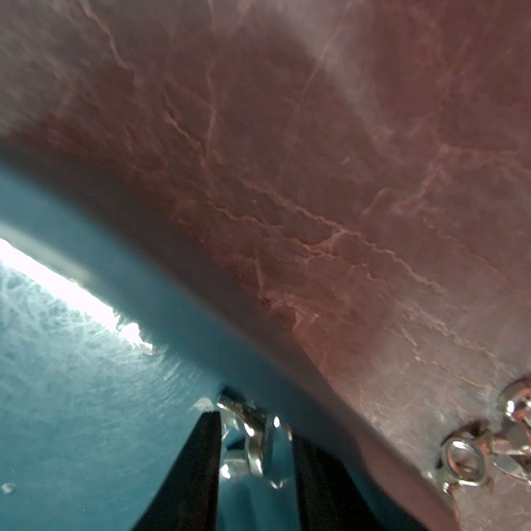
Along the tool axis, the shiny wing nut at 249,441 sits beyond the tool tip by 12mm.
The in-plane displacement between the gripper axis and the shiny wing nut at 249,441 amounts to 2mm to the left and 23mm down.
